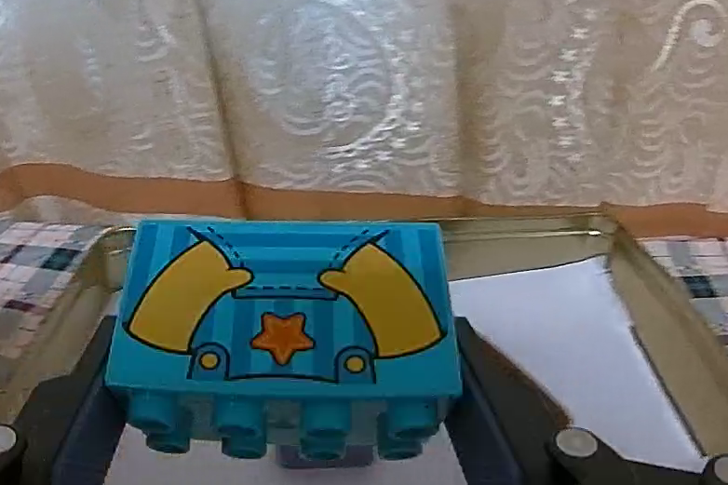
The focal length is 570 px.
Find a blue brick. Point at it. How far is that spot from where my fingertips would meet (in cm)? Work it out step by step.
Where the fingertips would meet: at (286, 337), depth ≈ 12.9 cm
Blue brick: at (284, 330), depth ≈ 9.5 cm
Ahead = object depth − fingertip depth = 9.5 − 12.9 = -3.4 cm
Right of the fingertips ≈ -0.1 cm
Down from the fingertips ≈ -1.1 cm
Total distance = √(ahead² + right² + down²) = √((-3.4)² + (-0.1)² + (-1.1)²) = 3.6 cm
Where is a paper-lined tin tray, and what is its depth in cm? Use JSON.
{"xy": [703, 357], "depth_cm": 18.8}
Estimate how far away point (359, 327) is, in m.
0.095
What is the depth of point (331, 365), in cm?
9.0
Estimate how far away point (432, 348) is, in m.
0.092
